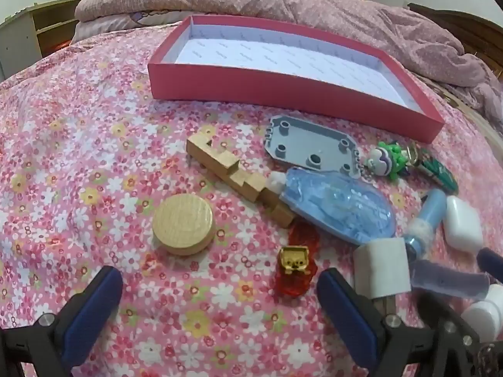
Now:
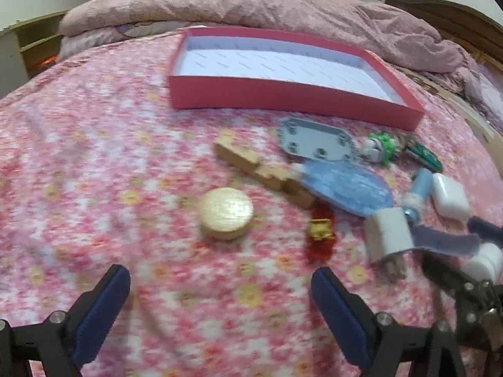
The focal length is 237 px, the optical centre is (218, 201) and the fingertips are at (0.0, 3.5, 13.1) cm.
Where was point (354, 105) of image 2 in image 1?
[364, 107]
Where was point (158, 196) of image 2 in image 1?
[119, 197]
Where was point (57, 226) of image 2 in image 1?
[19, 218]
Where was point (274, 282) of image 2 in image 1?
[228, 314]
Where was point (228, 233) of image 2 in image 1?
[180, 249]
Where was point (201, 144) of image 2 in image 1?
[177, 141]
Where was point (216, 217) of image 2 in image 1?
[171, 228]
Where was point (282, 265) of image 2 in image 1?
[241, 295]
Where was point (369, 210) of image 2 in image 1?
[364, 237]
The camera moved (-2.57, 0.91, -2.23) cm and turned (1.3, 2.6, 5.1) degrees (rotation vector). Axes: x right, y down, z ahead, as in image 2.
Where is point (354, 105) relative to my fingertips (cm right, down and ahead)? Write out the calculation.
Match in image 1: (364, 107)
Lens distortion: too large to triangulate
Estimated depth ≈ 18.1 cm
Right of the camera ≈ 12.6 cm
Down from the camera ≈ -9.0 cm
Offset = (right, down, depth) - fingertips = (12.6, -9.0, 18.1) - (0.0, 3.5, 13.1) = (12.6, -12.5, 5.0) cm
Would closing now pinch that exact spot? no
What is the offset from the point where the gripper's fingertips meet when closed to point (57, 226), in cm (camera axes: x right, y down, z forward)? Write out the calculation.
Match in image 1: (19, 218)
Lens distortion: too large to triangulate
Estimated depth ≈ 13.1 cm
Right of the camera ≈ -10.7 cm
Down from the camera ≈ 1.6 cm
Offset = (right, down, depth) - fingertips = (-10.7, 1.6, 13.1) - (0.0, 3.5, 13.1) = (-10.7, -1.9, 0.0) cm
Would closing now pinch that exact spot? no
